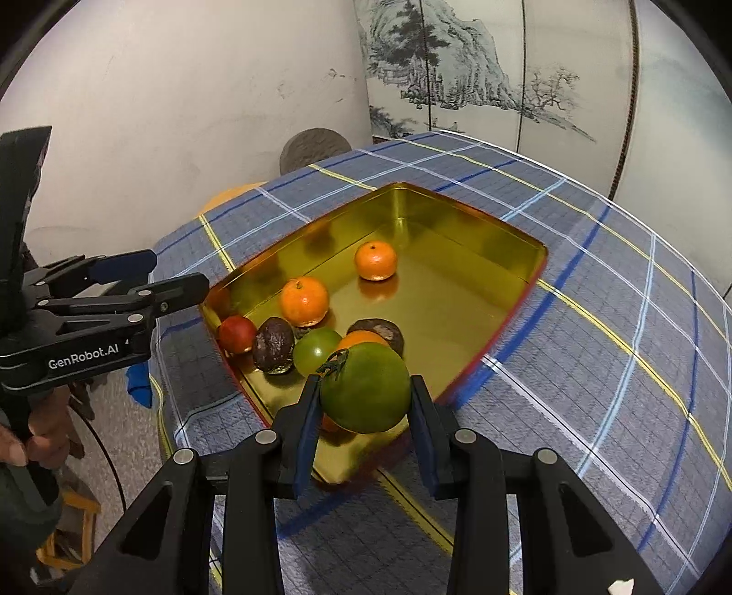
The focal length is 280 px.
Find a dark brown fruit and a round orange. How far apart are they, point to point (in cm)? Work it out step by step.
Dark brown fruit: at (273, 346), depth ~ 18.5 cm
Round orange: at (303, 298), depth ~ 20.6 cm
Difference across the image ~ 3.7 cm
Depth difference = 20.6 - 18.5 = 2.1 cm
Straight-line distance = sqrt(difference across the image**2 + depth difference**2) = sqrt(3.7**2 + 2.1**2) = 4.3 cm
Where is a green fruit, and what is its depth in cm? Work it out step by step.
Position in the image: (364, 387)
Edge pixels: (320, 391), (410, 385)
Span in pixels = sqrt((410 - 320)**2 + (391 - 385)**2) = 90 px
Physical span ~ 3.4 cm
Depth = focal length * physical span / span in pixels = 280 * 3.4 / 90 = 10.6 cm
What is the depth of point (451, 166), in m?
0.417
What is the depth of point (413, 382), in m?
0.107
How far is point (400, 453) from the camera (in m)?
0.156
